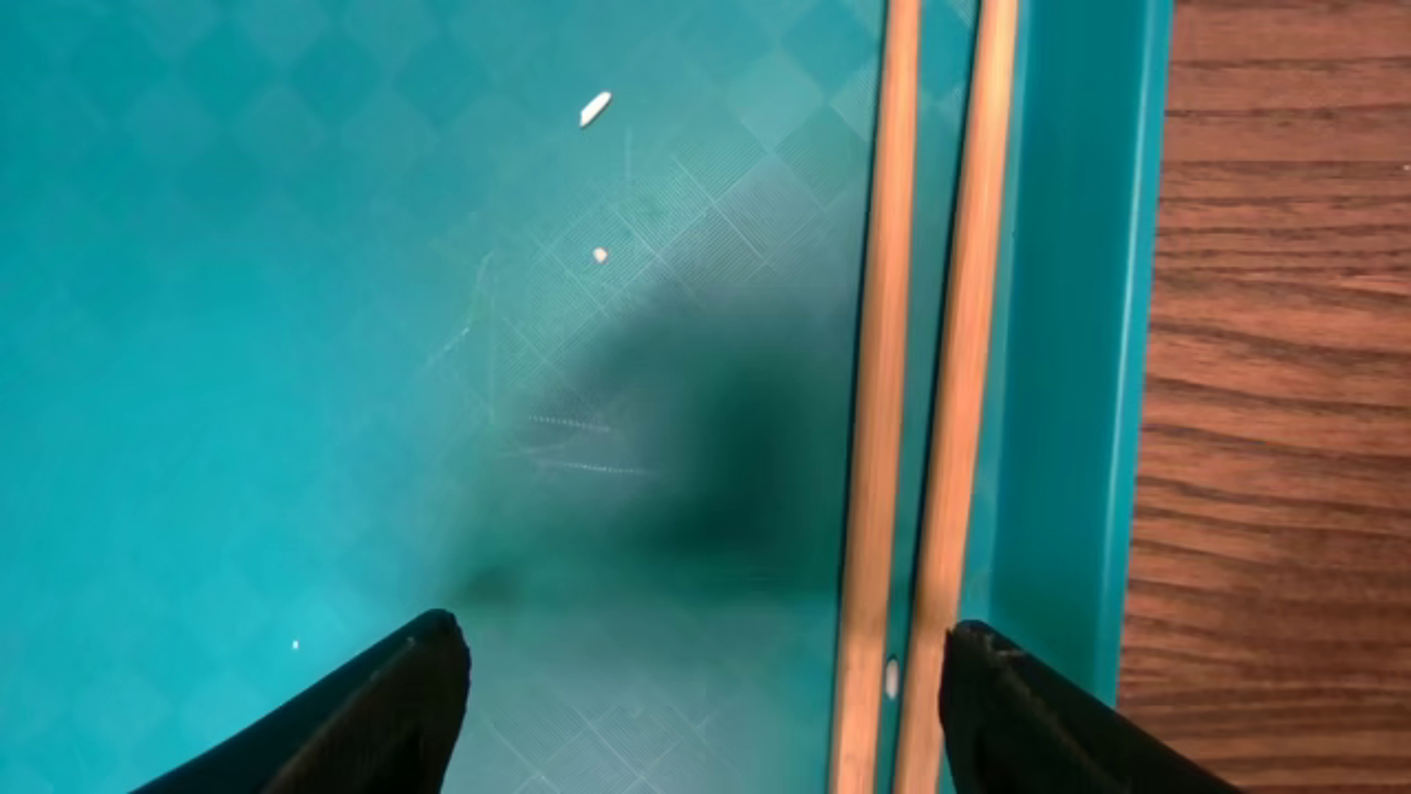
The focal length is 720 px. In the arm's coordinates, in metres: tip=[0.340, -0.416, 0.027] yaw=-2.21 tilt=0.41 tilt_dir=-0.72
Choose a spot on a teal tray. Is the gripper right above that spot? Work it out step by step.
Teal tray: pixel (369, 415)
Spot straight below the gripper: (697, 589)
Offset right in the image: about -0.056 m
Offset up in the image: about 0.030 m
Image right, in the arm's axes = (cos(yaw), sin(yaw)) = (cos(-2.21), sin(-2.21)) = (-0.597, -0.803)
Image up, in the arm's axes = (-sin(yaw), cos(yaw)) = (0.803, -0.597)
Move = offset right * image right + offset up * image up = -0.056 * (-0.597, -0.803) + 0.030 * (0.803, -0.597) = (0.058, 0.027) m
Target = tip + move = (0.340, -0.416) + (0.058, 0.027) = (0.398, -0.389) m
Length of the move = sqrt(0.058^2 + 0.027^2) = 0.064 m
Lined up (within 0.02 m)? 0.064 >= 0.02, so no
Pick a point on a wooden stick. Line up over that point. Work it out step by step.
Wooden stick: pixel (993, 87)
Spot straight below the gripper: (697, 589)
Offset right in the image: about 0.046 m
Offset up in the image: about 0.083 m
Image right, in the arm's axes = (cos(yaw), sin(yaw)) = (cos(-2.21), sin(-2.21)) = (-0.597, -0.803)
Image up, in the arm's axes = (-sin(yaw), cos(yaw)) = (0.803, -0.597)
Move = offset right * image right + offset up * image up = 0.046 * (-0.597, -0.803) + 0.083 * (0.803, -0.597) = (0.039, -0.086) m
Target = tip + move = (0.340, -0.416) + (0.039, -0.086) = (0.379, -0.502) m
Length of the move = sqrt(0.039^2 + (-0.086)^2) = 0.094 m
Lined up before the move (within 0.02 m)? 0.094 >= 0.02, so no
